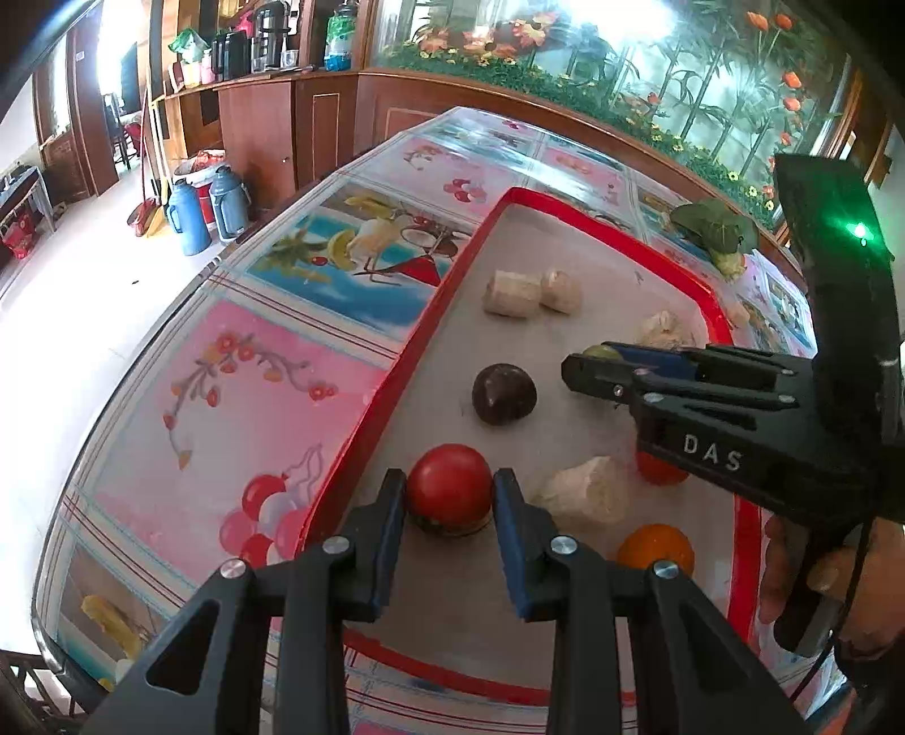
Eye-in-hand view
Give three numbers, x, y, z, in mm: the position of the pale chunk relative to the camera, with axes x right, y down, z forward.

[47, 36, 106]

With the camera at the origin and axes x right, y down, z forward, what are the coordinates of the dark plum in mm?

[23, 2, 140]

